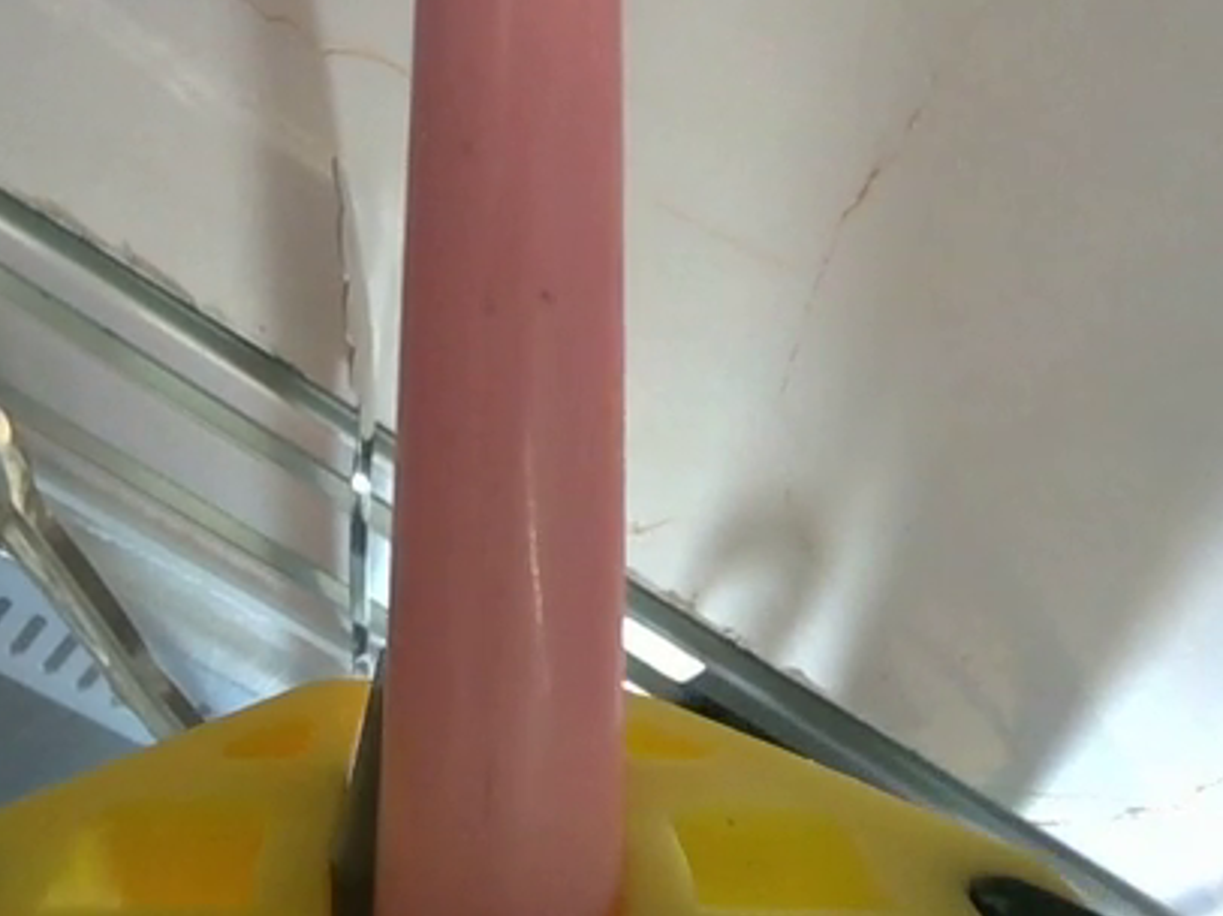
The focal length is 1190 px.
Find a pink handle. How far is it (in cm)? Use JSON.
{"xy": [501, 824], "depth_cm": 5.9}
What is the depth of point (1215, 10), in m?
0.25
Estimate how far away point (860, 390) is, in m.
0.29
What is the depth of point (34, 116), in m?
0.26
